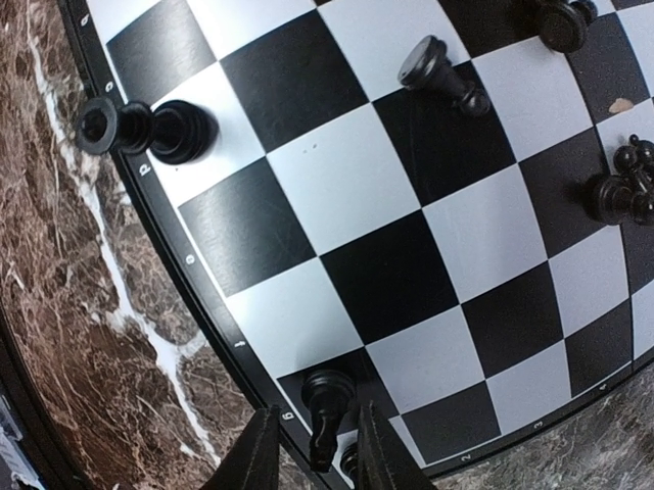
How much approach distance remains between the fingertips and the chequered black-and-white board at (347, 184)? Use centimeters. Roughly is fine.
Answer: 3 cm
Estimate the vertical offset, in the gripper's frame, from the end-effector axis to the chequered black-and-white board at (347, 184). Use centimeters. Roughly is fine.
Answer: up by 6 cm
